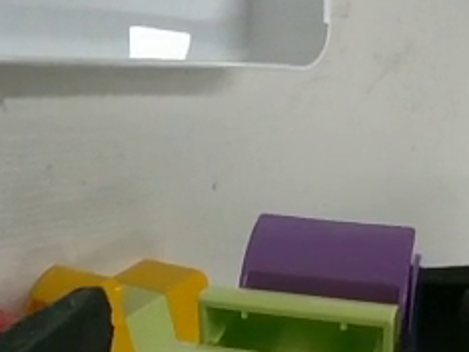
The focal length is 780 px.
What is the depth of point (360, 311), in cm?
12.3
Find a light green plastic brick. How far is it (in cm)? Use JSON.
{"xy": [314, 327], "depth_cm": 12.6}
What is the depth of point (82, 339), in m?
0.134
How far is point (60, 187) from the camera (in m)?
0.275
